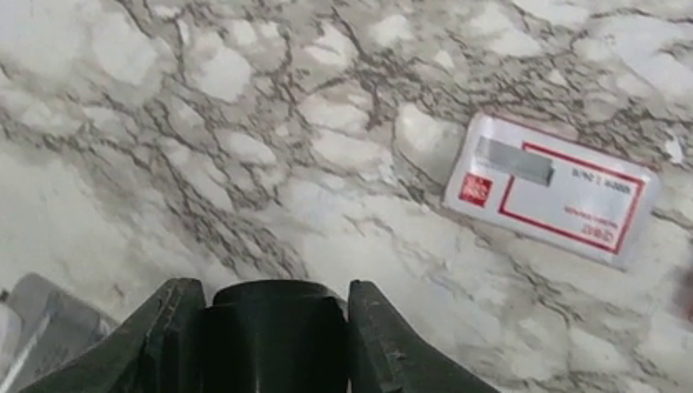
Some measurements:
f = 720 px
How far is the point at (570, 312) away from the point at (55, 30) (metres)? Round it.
0.24 meters

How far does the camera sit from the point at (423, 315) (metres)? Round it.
0.28 meters

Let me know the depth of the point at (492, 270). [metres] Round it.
0.28 meters

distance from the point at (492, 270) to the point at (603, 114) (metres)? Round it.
0.07 meters

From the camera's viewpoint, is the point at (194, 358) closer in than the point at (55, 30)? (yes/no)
Yes

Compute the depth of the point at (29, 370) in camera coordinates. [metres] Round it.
0.17 meters

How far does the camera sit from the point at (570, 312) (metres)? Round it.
0.27 meters

